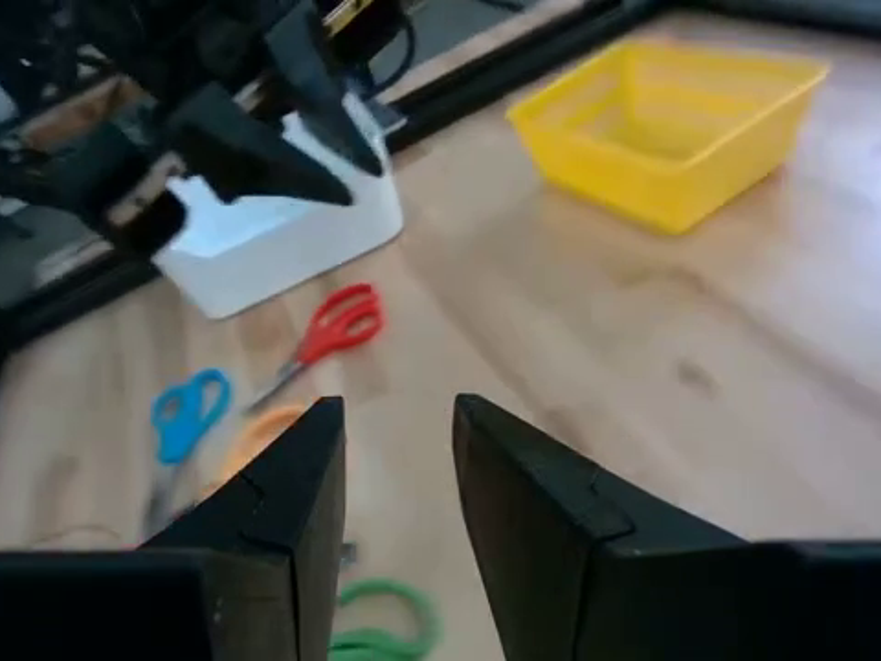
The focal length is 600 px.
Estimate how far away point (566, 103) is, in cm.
43.6
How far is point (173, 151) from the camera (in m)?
0.260
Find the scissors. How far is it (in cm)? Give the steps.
Position in the image: (182, 421)
Opposite edges: (158, 443), (221, 371)
Span in pixels = sqrt((221 - 158)^2 + (443 - 371)^2) = 96 px
True span ≈ 6.4 cm
Distance = focal length * true span / span in pixels = 600 * 6.4 / 96 = 40.0 cm
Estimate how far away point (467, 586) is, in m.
0.255
